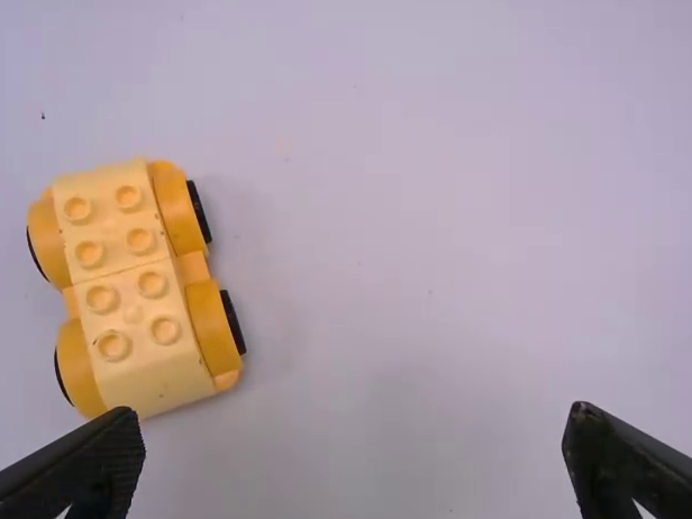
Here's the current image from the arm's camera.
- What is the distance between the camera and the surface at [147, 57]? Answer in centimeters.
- Approx. 21.1 cm
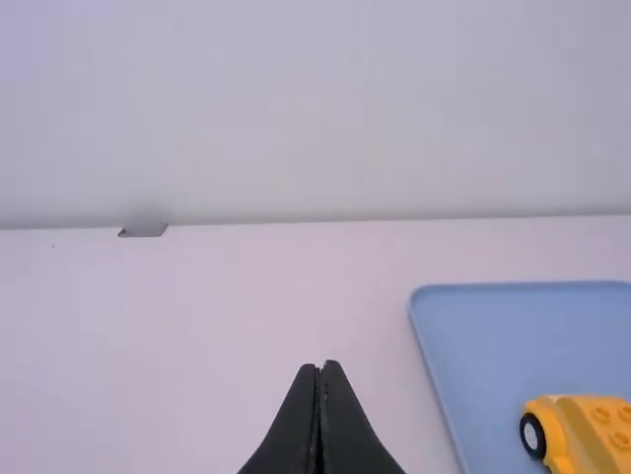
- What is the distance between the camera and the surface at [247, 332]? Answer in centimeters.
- Approx. 38.3 cm
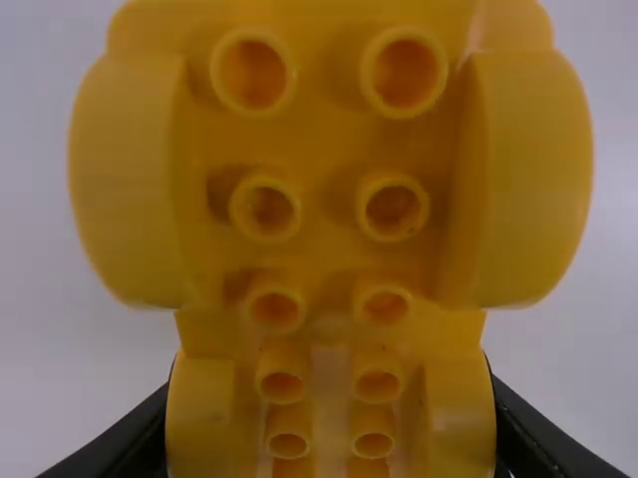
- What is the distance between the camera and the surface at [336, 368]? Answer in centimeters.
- Approx. 7.7 cm
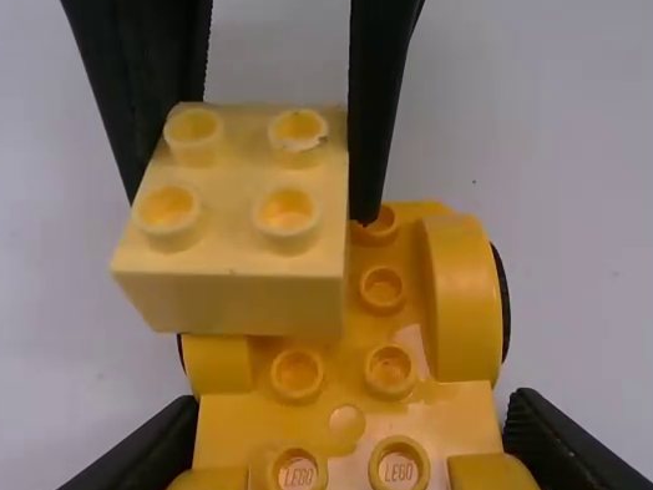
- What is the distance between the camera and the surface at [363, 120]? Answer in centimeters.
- Approx. 7.5 cm
